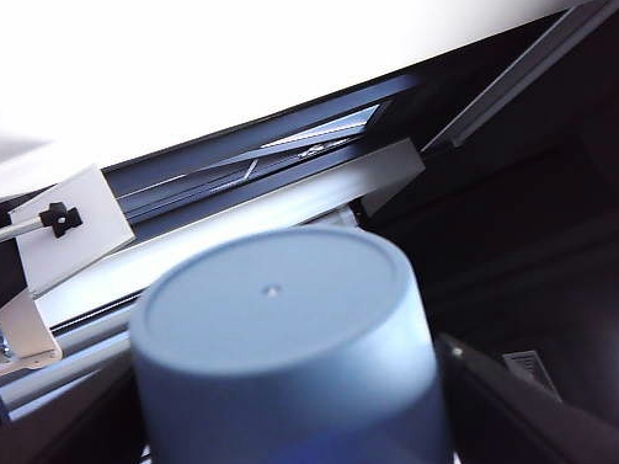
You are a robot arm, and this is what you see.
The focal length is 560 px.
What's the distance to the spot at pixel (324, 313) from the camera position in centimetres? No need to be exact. Looks like 10 cm.
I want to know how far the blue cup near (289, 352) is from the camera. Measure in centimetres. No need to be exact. About 9 cm.
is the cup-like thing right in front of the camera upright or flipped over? it looks flipped, with its closed flat base facing the camera.
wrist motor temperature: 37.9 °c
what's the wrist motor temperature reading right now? the wrist motor is reading 37.9 °c.
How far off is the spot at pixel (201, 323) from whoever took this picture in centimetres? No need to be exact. 10 cm from the camera.
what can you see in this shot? a light blue cup, a white plate with a black knob, metal rails, dark gripper parts
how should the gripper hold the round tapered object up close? grip its sides gently and evenly, without squashing it
